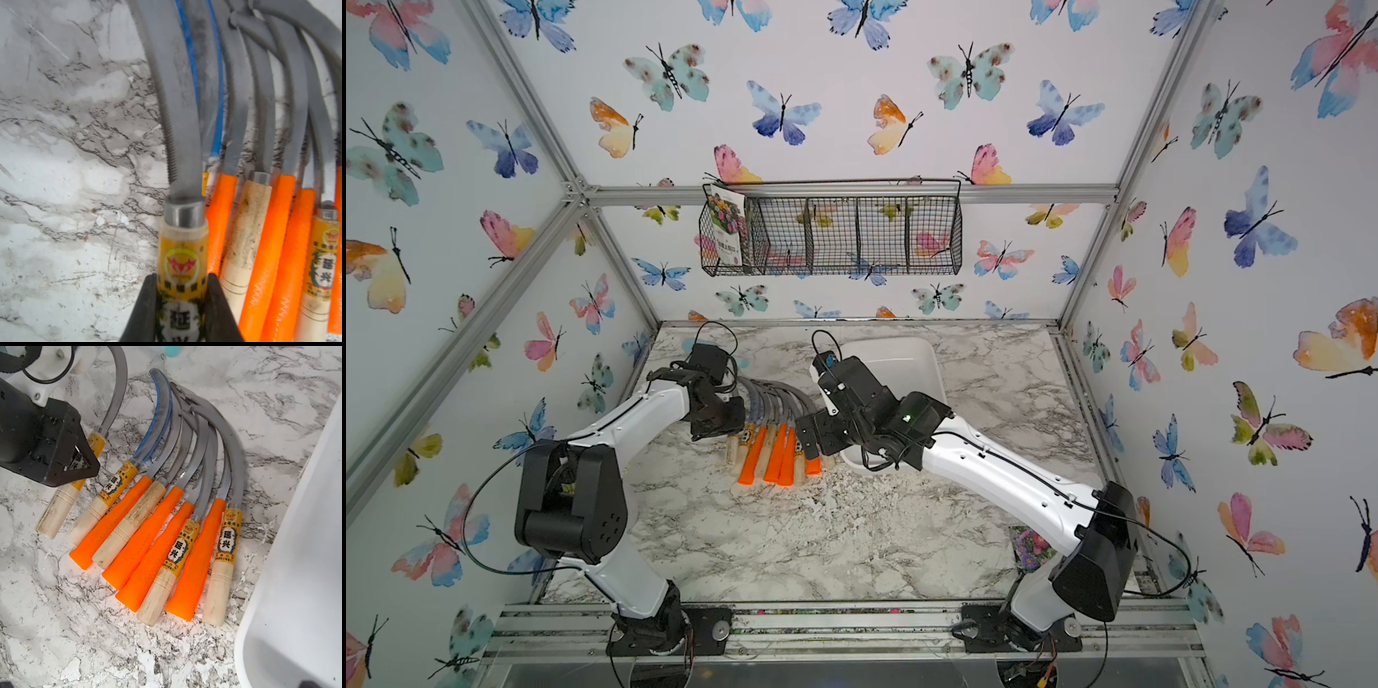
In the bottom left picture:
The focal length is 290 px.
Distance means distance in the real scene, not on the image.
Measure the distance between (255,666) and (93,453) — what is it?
26.9 cm

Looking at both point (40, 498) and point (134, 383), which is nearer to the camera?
point (40, 498)

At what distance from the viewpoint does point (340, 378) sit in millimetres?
413

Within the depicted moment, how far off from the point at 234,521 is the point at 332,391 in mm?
216

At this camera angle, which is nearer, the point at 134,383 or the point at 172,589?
the point at 172,589

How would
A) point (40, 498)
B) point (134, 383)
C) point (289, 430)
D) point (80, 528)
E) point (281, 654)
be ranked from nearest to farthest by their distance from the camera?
point (281, 654), point (80, 528), point (289, 430), point (40, 498), point (134, 383)

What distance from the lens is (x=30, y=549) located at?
1.304 ft

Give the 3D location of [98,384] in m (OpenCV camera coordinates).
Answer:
(-0.122, -0.203, 0.480)

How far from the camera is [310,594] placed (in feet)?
1.057

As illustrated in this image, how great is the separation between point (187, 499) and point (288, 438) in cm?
14.7

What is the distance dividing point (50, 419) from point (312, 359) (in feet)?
1.238

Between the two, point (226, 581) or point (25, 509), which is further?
point (25, 509)

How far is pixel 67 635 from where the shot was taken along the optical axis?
0.348 meters

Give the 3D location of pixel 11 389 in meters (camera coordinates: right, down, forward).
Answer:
(-0.112, -0.083, 0.198)

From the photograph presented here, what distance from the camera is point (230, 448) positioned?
1.291ft

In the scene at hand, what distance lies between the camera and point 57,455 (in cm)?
23.0

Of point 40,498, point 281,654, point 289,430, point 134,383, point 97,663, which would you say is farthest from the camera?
point 134,383

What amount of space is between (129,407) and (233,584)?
29.1 cm

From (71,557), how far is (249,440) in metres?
0.275

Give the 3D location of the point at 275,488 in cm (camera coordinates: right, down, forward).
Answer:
(12.6, -3.1, 37.2)

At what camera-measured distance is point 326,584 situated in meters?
0.323

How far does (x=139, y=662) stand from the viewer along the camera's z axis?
0.325 meters

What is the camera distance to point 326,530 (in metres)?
0.343
